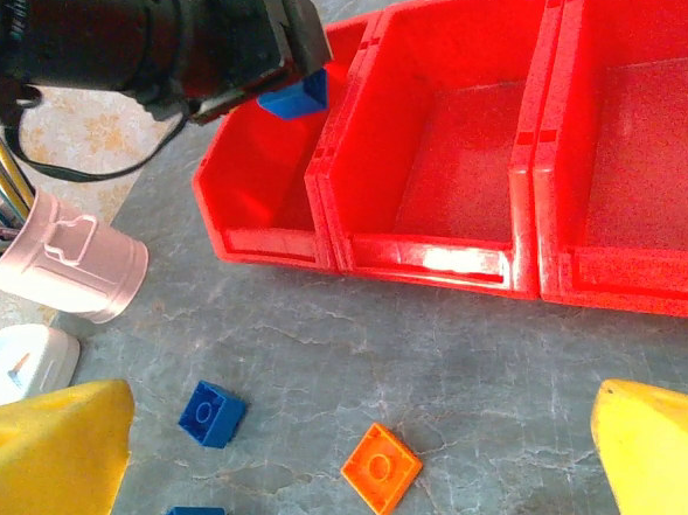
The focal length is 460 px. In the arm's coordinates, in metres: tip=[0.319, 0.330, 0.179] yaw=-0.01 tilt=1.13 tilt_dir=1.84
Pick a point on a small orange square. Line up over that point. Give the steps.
Small orange square: pixel (382, 467)
Going straight down, the gripper lands at: (542, 478)
Offset right in the image ≈ -0.077 m
Offset up in the image ≈ 0.008 m
Image right, in the arm's axes = (cos(yaw), sin(yaw)) = (cos(-0.01), sin(-0.01)) = (1.000, -0.010)
Image up, in the arm's axes = (-sin(yaw), cos(yaw)) = (0.010, 1.000)
Move = offset right × image right + offset up × image up = -0.077 × (1.000, -0.010) + 0.008 × (0.010, 1.000) = (-0.077, 0.009) m
New position = tip + move = (0.319, 0.330) + (-0.077, 0.009) = (0.242, 0.339) m
Distance to move = √((-0.077)² + 0.009²) = 0.078 m
Lined up before moving (within 0.02 m)? 0.078 ≥ 0.02, so no
